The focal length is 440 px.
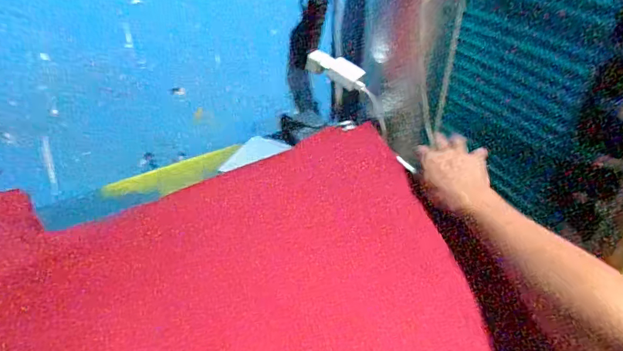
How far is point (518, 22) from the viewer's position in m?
0.83

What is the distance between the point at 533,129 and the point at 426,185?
1.232 feet

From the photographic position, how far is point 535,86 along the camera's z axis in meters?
0.82

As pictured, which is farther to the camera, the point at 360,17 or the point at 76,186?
the point at 360,17

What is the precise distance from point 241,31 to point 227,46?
37mm

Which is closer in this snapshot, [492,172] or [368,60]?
[368,60]

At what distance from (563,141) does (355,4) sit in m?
0.46

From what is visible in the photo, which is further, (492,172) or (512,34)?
(492,172)

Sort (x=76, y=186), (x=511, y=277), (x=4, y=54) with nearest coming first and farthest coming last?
1. (x=511, y=277)
2. (x=4, y=54)
3. (x=76, y=186)

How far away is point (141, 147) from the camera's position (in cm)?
80.5

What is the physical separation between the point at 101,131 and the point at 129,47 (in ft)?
0.52

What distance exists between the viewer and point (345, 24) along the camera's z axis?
86.2 cm

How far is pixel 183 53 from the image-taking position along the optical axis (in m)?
0.75

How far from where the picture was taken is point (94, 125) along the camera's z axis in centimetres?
74.9

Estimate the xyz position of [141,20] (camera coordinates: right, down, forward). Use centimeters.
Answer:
(-27.0, -24.6, 69.4)

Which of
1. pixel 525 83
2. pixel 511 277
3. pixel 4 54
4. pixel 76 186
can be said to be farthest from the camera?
pixel 525 83

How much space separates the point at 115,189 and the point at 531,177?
0.80 m

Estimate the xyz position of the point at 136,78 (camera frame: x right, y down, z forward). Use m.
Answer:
(-0.296, -0.164, 0.740)

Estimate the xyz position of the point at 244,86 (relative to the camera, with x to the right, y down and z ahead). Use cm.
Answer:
(-12.8, -17.0, 83.8)

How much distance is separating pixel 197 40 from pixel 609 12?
0.66 m

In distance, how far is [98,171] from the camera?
2.555ft

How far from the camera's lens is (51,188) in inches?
29.16

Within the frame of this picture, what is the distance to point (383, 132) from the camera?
86.3 centimetres
